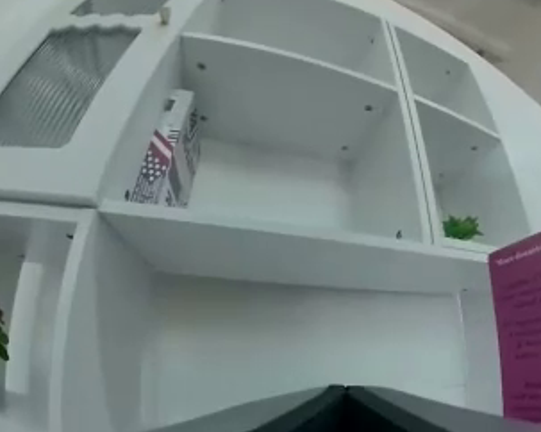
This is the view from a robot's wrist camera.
> Is it more than 60in from the camera to the surface at (300,31)? Write 1 for yes and 0 for no.
0
> How far from the camera would you say the surface at (150,352) is? Use inches. Just the number.
17.0
> Estimate the distance between the camera and the surface at (402,238). Use inches. Just the number.
14.5
> What is the distance between the surface at (402,238) and the surface at (516,54), measured point to point? Use inches. Just the number.
218.4
